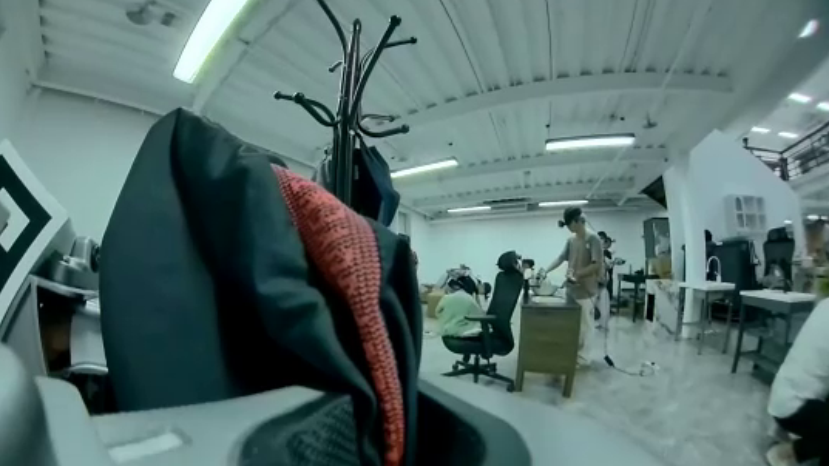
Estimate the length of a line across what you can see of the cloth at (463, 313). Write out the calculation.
Physical size ≈ 40.0 cm
Edge pixels: (436, 313), (480, 313)
Size in the image = 480 − 436 = 44 px
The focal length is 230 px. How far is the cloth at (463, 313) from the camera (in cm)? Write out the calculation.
Distance = focal length × physical size / size in the image = 230 × 40.0 / 44 = 209.1 cm
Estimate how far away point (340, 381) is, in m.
0.082
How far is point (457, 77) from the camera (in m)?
1.949
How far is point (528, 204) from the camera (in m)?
4.100
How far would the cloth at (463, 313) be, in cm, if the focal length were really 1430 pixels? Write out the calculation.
Distance = focal length × physical size / size in the image = 1430 × 40.0 / 44 = 1300.0 cm
